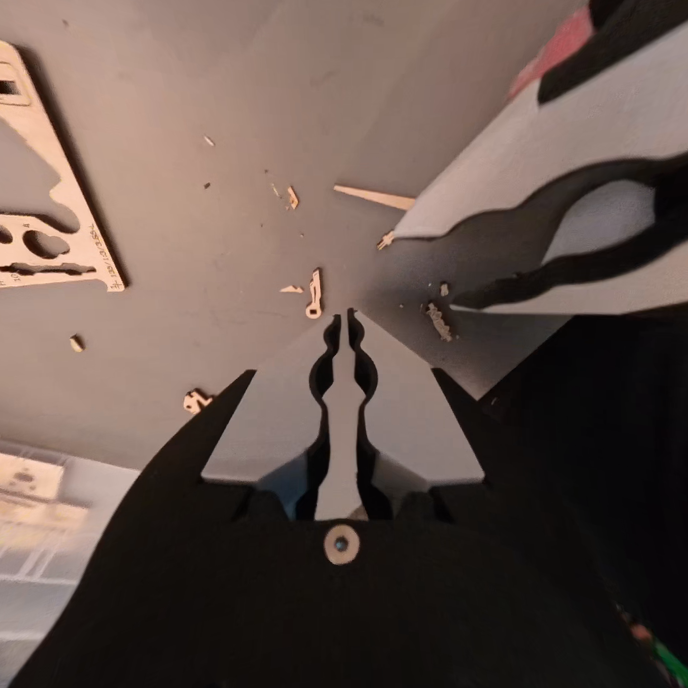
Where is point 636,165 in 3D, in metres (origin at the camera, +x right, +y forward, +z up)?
(0.113, 0.111, 0.069)

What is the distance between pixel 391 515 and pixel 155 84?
1.186ft

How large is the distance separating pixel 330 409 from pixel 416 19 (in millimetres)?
206

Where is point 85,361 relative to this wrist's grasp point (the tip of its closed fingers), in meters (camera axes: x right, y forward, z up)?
(-0.158, 0.024, -0.026)

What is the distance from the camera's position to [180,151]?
0.120 meters

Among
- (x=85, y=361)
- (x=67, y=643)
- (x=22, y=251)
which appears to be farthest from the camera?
(x=85, y=361)

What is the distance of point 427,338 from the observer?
187mm

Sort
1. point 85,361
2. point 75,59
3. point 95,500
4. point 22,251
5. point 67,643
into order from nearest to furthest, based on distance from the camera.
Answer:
1. point 67,643
2. point 75,59
3. point 22,251
4. point 85,361
5. point 95,500

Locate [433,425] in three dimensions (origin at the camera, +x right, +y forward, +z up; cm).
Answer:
(2.3, 7.5, -2.1)

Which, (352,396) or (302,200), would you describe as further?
(352,396)

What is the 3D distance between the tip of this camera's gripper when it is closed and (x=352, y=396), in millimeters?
81

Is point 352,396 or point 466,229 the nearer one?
point 466,229

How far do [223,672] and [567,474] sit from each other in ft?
0.798

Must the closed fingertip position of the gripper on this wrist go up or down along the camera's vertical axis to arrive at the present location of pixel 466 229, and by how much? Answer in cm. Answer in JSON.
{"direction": "up", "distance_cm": 4.4}

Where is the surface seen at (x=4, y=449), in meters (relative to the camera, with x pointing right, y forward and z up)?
(-0.247, 0.210, -0.077)

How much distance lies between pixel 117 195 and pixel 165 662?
0.522 ft

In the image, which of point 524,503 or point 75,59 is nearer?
point 524,503

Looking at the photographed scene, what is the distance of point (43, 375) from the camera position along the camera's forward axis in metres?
0.179

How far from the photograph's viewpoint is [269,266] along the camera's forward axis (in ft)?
0.497

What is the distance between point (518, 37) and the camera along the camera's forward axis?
0.354ft

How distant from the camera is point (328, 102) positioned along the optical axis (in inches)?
4.52

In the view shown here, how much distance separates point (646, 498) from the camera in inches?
6.43

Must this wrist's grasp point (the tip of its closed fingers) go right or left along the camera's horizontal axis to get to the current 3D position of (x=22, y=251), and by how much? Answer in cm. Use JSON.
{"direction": "left", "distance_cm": 14.8}

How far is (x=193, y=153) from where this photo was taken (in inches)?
4.76

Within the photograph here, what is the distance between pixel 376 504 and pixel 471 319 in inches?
9.03

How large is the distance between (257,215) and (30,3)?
9.0 cm

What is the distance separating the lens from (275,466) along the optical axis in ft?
0.215
